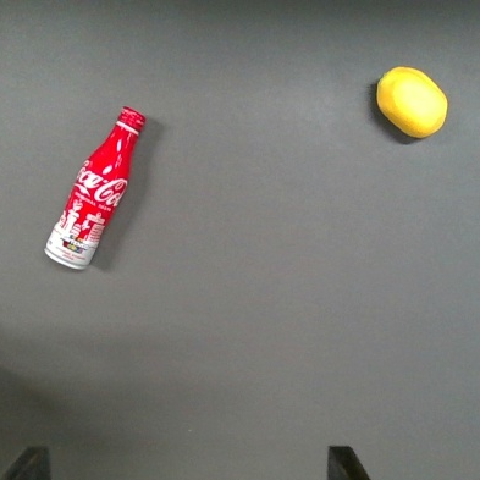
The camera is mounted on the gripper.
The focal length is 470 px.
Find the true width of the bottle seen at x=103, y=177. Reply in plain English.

The real width of the bottle seen at x=103, y=177 is roughly 5.1cm.

